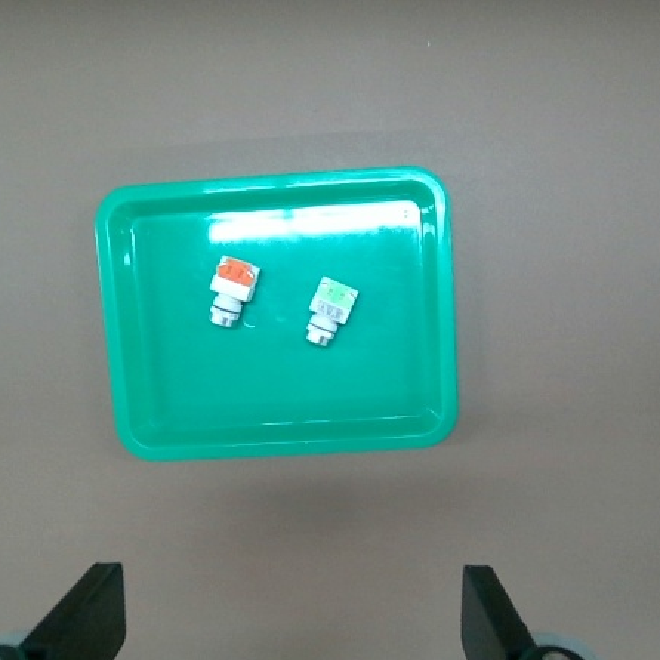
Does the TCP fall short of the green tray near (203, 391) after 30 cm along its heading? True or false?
True.
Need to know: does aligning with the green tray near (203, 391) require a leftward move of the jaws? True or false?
True.
